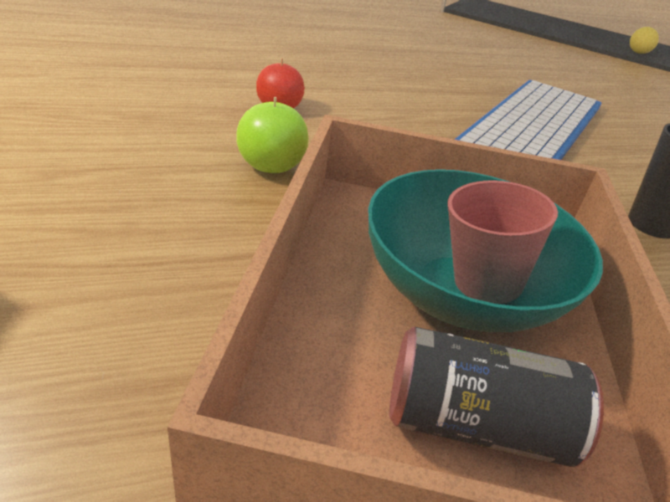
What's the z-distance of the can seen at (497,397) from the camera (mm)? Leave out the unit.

320

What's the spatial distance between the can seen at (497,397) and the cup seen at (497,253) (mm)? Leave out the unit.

135

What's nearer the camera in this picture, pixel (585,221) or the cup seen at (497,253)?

cup seen at (497,253)

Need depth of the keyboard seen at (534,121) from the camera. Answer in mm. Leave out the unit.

795

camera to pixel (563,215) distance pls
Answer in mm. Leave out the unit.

486

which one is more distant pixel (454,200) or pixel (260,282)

pixel (454,200)

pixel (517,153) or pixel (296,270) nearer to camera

pixel (296,270)

